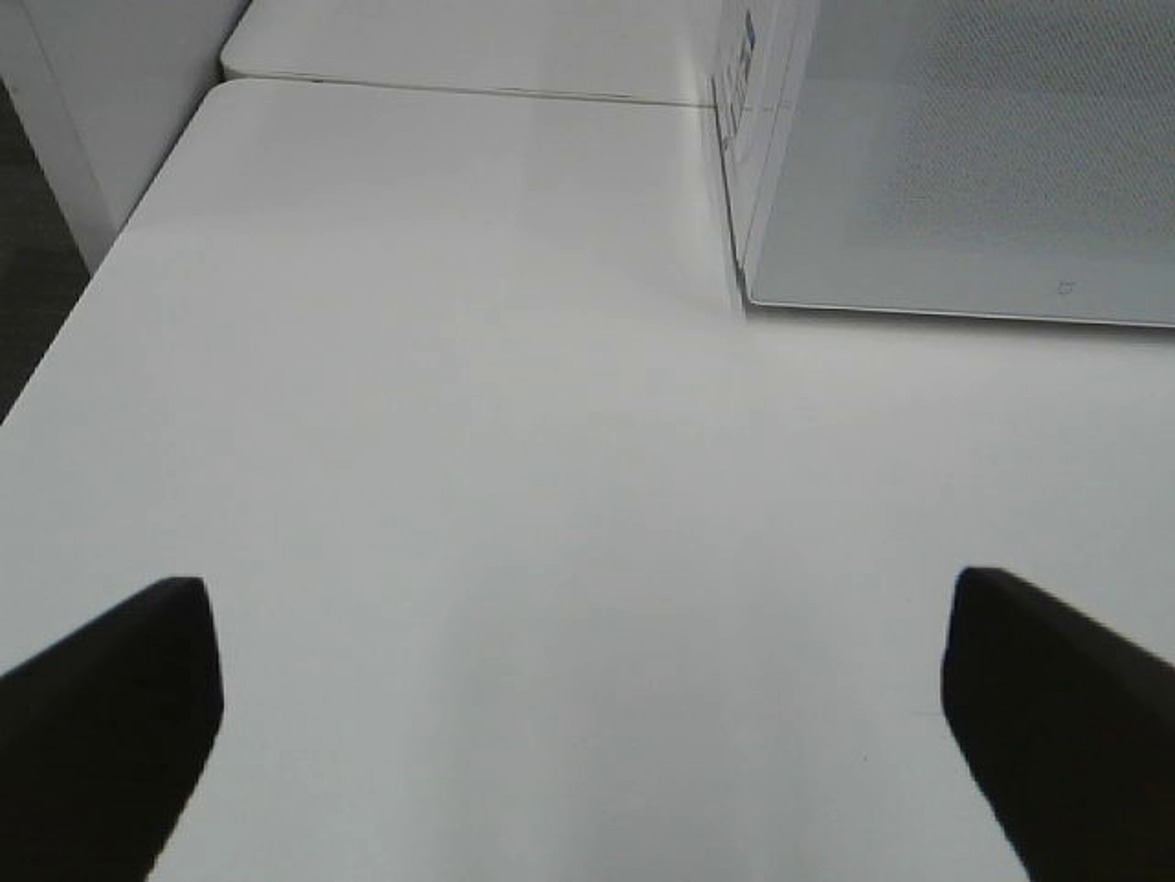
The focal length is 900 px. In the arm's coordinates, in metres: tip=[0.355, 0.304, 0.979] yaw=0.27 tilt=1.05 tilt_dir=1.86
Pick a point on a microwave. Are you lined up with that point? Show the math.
Microwave: pixel (955, 166)
Where the gripper would land if it went straight down: below the image
Gap right in the image ~ 0.189 m
Gap up in the image ~ 0.334 m
Image right, in the arm's axes = (cos(yaw), sin(yaw)) = (cos(0.27), sin(0.27)) = (0.964, 0.267)
Image up, in the arm's axes = (-sin(yaw), cos(yaw)) = (-0.267, 0.964)
Move = gap right * image right + gap up * image up = 0.189 * (0.964, 0.267) + 0.334 * (-0.267, 0.964) = (0.093, 0.372) m
New position = tip + move = (0.355, 0.304) + (0.093, 0.372) = (0.448, 0.676) m
Length of the move = sqrt(0.093**2 + 0.372**2) = 0.383 m
Lined up (within 0.02 m)? 0.383 >= 0.02, so no
